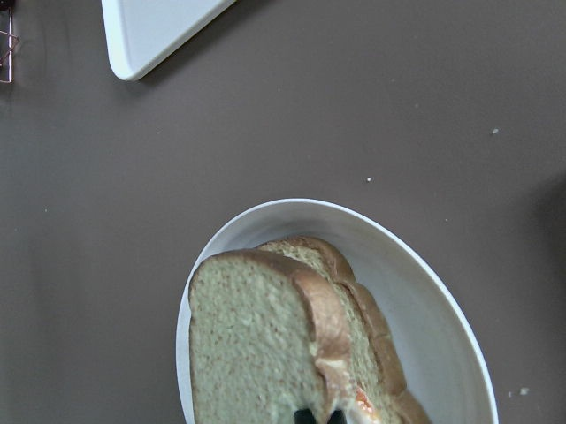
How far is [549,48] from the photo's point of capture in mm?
171

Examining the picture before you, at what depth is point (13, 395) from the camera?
1.777 ft

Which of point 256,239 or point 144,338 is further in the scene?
point 144,338

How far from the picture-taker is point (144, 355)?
353 millimetres

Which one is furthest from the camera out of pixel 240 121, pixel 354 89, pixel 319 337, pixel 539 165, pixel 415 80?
pixel 240 121

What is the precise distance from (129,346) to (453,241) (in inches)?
11.81

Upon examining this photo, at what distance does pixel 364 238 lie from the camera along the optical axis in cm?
20.3

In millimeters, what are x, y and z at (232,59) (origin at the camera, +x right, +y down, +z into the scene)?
(-37, -107, 288)

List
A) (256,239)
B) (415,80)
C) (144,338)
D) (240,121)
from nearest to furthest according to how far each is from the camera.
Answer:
1. (415,80)
2. (256,239)
3. (240,121)
4. (144,338)

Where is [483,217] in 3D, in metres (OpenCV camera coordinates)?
(0.091, 0.003, 0.187)

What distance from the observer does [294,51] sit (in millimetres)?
254

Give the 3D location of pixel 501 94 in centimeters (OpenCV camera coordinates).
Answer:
(9.7, -5.2, 18.2)

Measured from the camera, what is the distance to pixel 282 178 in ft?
0.852

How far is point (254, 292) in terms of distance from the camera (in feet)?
0.546

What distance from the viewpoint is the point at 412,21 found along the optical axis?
8.17 inches

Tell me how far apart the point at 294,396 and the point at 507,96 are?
0.507 ft

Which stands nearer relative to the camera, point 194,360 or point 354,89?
point 194,360

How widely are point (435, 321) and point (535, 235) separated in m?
0.057

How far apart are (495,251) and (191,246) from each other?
21.2cm

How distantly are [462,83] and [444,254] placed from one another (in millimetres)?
82

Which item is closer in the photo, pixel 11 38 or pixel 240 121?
pixel 240 121

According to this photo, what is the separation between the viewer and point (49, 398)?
473 mm

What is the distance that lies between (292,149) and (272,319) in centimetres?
12.7
